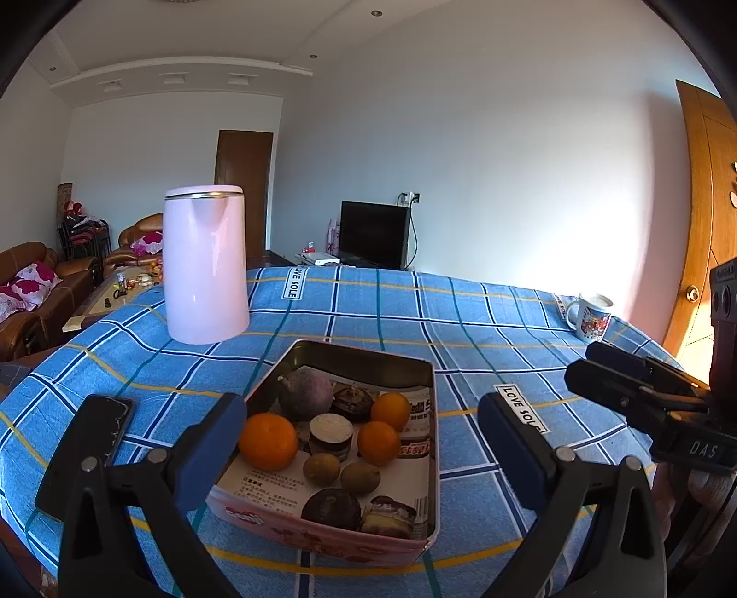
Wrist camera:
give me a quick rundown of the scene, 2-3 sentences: A table with a blue checked cloth holds an open box of fruit and other small items, with a tall pink container, a black phone and a patterned mug around it. Dark gripper jaws are in the foreground on either side of the box. Behind the table is a living room with brown leather sofas, a black TV and wooden doors.
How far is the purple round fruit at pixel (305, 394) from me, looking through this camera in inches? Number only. 8.9
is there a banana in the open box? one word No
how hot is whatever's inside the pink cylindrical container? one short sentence I can't tell the temperature of its contents from a photo.
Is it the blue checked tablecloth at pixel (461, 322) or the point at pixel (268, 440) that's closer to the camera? point at pixel (268, 440)
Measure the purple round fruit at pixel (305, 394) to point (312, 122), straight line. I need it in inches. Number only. 138.8
